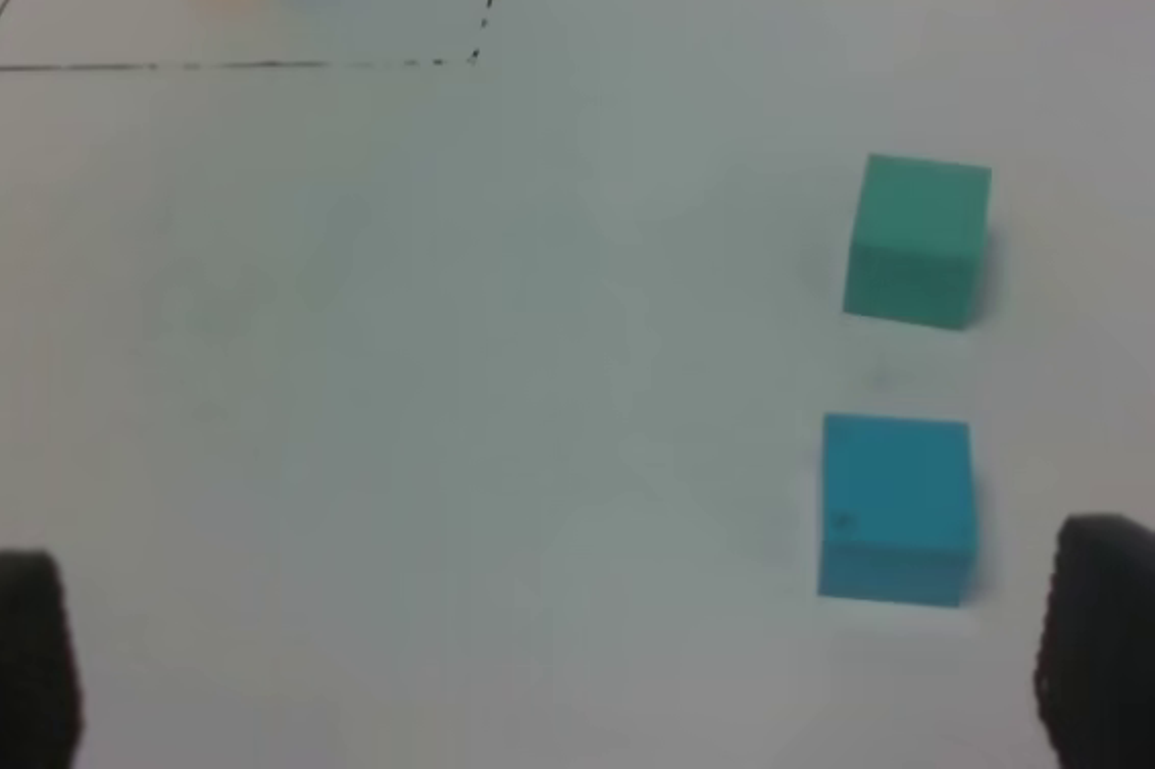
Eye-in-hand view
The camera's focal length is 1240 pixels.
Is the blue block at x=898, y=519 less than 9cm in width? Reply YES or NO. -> YES
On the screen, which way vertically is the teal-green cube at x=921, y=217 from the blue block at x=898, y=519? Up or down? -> Up
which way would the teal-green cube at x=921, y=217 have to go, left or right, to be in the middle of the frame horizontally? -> Left
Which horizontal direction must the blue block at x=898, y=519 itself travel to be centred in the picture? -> Left
